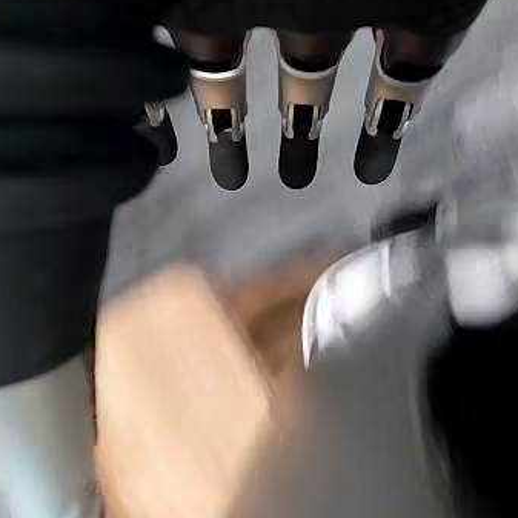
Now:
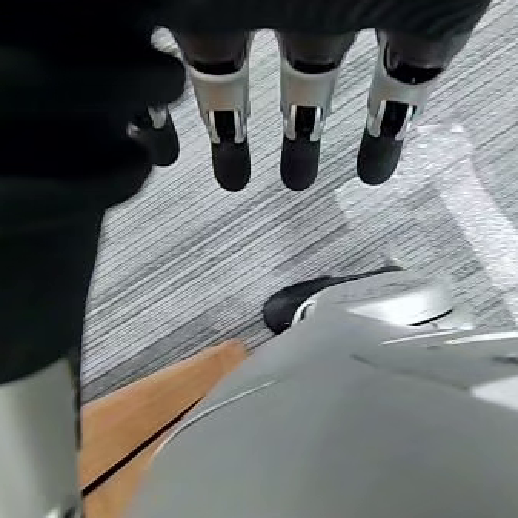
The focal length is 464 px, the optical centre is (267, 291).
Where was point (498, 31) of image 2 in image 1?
out of view
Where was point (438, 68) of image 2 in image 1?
on the gripper
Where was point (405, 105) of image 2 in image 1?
on the gripper
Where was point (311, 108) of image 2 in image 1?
on the gripper
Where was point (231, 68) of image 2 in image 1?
on the gripper
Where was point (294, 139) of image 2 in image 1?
on the gripper
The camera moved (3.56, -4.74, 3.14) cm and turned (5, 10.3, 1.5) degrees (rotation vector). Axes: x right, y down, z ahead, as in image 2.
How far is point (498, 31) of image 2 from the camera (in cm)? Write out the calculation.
Match in image 1: out of view, so can't triangulate
Estimated depth ~ 58.1 cm
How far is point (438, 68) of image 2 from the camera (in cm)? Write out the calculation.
Match in image 1: it moves with the camera, so can't triangulate
Estimated depth ~ 12.5 cm
